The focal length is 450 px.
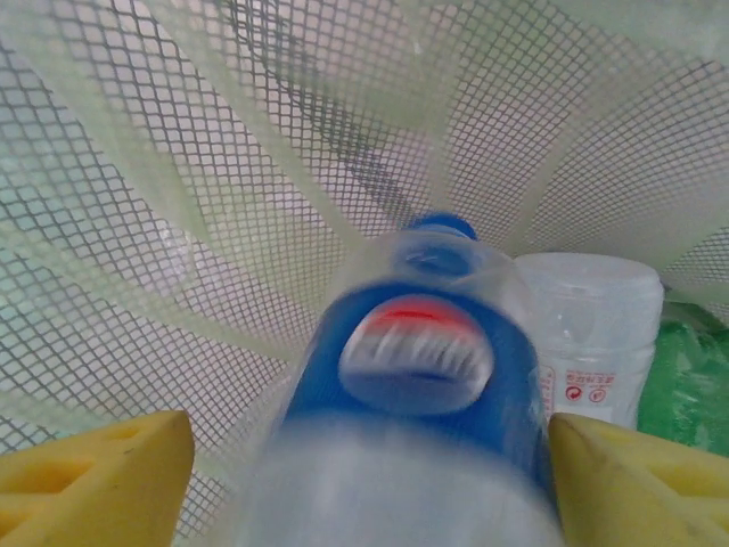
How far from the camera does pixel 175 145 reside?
0.10 m

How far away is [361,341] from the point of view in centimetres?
8.8

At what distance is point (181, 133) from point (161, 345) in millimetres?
64

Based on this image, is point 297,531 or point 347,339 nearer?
point 297,531

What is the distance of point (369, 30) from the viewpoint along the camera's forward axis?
10.0cm

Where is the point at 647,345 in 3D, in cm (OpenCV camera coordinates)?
(9.5, 2.4, 14.7)

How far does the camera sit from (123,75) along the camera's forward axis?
8.7cm

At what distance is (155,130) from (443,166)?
0.277ft

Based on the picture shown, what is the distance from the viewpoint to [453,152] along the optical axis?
0.14m

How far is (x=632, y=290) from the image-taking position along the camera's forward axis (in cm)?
14.6

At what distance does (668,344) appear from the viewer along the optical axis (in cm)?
18.4

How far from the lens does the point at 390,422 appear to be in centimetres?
7.8

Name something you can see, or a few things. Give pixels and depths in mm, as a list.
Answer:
- blurred blue-labelled bottle (416, 376): 82 mm

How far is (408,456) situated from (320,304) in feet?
0.34

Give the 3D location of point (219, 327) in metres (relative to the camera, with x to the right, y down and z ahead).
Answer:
(-0.046, 0.017, 0.145)

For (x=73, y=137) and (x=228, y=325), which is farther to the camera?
(x=228, y=325)

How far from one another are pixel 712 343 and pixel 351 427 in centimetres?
18.3

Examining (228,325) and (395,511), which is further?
(228,325)
